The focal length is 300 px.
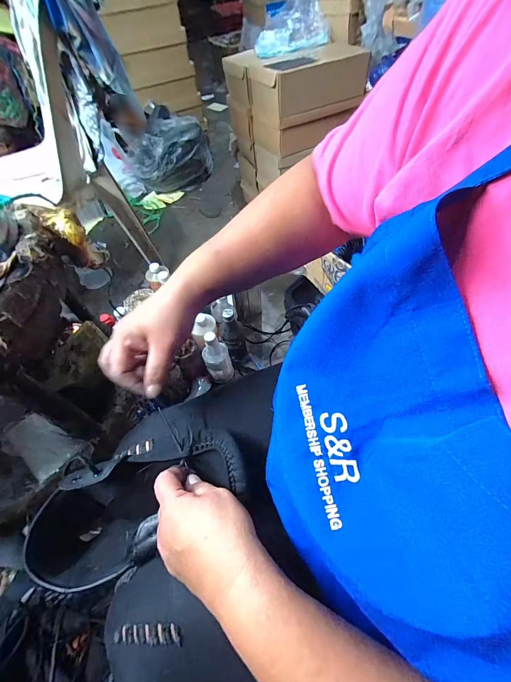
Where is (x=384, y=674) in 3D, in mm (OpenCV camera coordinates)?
(73, 188, 169)

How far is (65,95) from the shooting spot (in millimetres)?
683

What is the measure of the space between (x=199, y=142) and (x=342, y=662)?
67.96 inches

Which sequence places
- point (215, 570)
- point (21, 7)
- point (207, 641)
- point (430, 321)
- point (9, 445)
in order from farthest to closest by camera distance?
1. point (21, 7)
2. point (9, 445)
3. point (207, 641)
4. point (215, 570)
5. point (430, 321)

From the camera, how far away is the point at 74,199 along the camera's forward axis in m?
0.753

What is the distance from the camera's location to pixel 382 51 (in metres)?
0.903

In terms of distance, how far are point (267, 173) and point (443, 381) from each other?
1.066 meters

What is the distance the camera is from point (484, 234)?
0.150 meters

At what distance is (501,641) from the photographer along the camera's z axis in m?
0.129

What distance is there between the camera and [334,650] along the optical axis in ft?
0.571

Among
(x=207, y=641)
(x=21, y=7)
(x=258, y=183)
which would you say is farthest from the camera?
(x=258, y=183)

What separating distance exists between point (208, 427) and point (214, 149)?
1743 mm

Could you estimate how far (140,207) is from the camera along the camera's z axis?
4.491 feet

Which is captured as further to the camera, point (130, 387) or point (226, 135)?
point (226, 135)

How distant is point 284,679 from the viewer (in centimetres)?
17.0

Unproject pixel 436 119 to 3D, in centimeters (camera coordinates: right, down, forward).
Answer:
(9.9, -12.1, 16.3)

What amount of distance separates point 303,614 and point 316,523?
73 mm

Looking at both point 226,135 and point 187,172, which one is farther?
point 226,135

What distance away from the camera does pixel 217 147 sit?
165.3cm

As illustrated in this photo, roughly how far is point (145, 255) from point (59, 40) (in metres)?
0.503

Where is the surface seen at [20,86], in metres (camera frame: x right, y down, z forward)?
(-0.937, -1.013, 1.195)

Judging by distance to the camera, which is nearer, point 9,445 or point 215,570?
point 215,570

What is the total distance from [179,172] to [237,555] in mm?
1535
